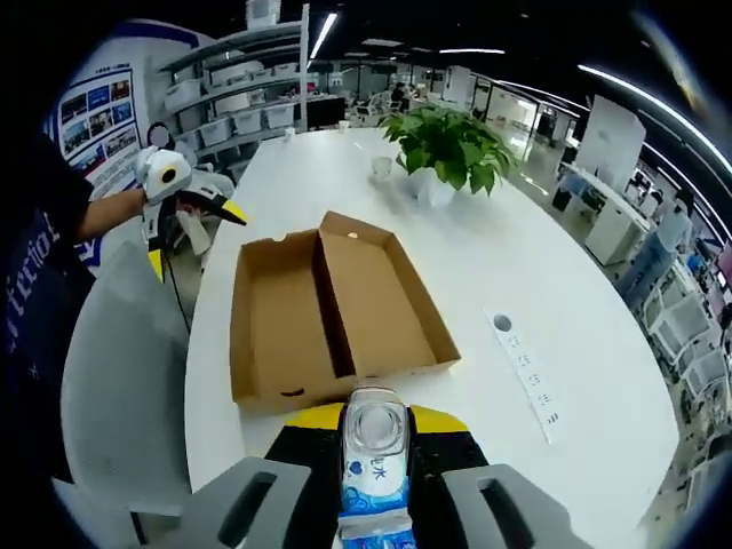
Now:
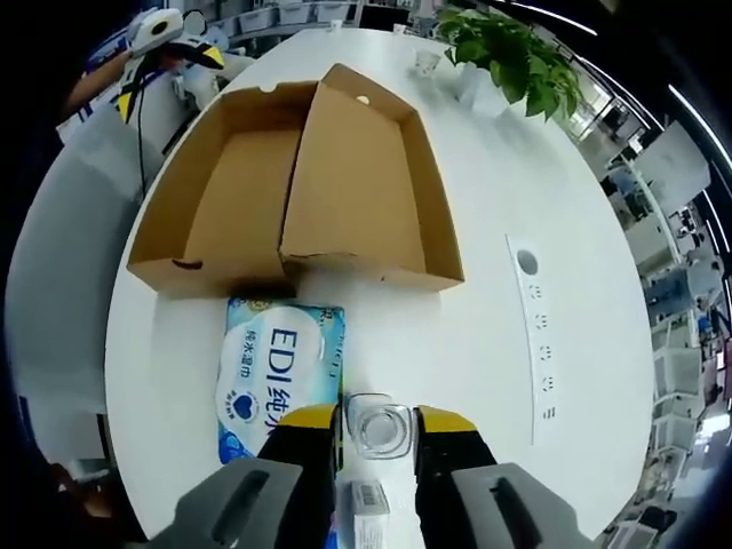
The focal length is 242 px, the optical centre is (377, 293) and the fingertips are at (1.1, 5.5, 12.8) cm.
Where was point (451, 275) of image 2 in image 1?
[453, 357]
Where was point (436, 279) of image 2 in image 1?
[444, 364]
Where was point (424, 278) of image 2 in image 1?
[437, 366]
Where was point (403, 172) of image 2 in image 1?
[398, 289]
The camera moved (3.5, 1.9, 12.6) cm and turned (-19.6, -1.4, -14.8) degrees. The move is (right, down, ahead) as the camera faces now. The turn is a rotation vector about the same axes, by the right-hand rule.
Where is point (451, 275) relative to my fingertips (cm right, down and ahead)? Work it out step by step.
Match in image 1: (453, 357)
Lens distortion: too large to triangulate
Estimated depth ≈ 22.6 cm
Right of the camera ≈ 7.2 cm
Down from the camera ≈ -1.8 cm
From the fingertips = (right, down, depth) − fingertips = (7.2, -1.8, 22.6) − (1.1, 5.5, 12.8) = (6.1, -7.3, 9.8) cm
Between the fingers? no
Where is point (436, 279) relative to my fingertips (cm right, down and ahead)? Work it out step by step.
Match in image 1: (444, 364)
Lens distortion: too large to triangulate
Estimated depth ≈ 19.8 cm
Right of the camera = (x − centre x) × depth / focal length = (436 − 377) × 19.8 / 242 = 4.8 cm
Down from the camera = (y − centre y) × depth / focal length = (279 − 293) × 19.8 / 242 = -1.1 cm
From the fingertips = (right, down, depth) − fingertips = (4.8, -1.1, 19.8) − (1.1, 5.5, 12.8) = (3.7, -6.6, 7.0) cm
Between the fingers? no
